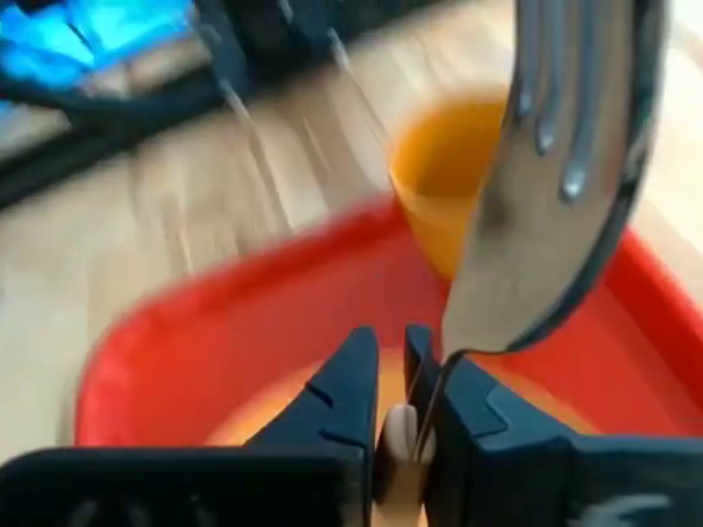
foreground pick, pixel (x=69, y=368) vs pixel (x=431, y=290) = pixel (x=431, y=290)
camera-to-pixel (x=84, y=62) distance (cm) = 56.7
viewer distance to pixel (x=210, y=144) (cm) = 44.0
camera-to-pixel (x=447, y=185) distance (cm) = 26.5
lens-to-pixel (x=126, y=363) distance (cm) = 33.2
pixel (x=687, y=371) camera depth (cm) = 23.6
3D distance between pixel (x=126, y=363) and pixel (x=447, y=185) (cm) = 25.0
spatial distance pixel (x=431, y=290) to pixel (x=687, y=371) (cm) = 13.9
